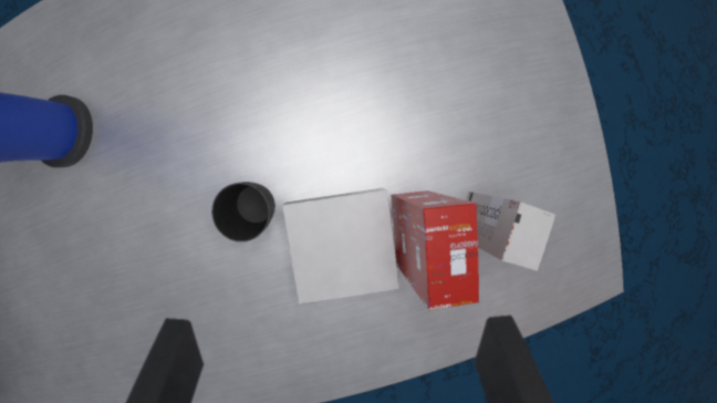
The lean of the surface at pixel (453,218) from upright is 90 degrees.
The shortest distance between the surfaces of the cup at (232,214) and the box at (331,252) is 0.7 cm.
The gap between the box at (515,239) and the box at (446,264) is 2.9 cm.
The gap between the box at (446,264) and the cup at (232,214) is 12.0 cm.
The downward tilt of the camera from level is 83 degrees.
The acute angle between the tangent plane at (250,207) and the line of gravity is 90 degrees.
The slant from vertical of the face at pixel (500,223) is 0 degrees.
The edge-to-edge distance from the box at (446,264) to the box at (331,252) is 0.5 cm.
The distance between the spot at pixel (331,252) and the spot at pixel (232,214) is 11.0 cm.
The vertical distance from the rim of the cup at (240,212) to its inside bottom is 7.9 cm.
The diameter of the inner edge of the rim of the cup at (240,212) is 5.1 cm.
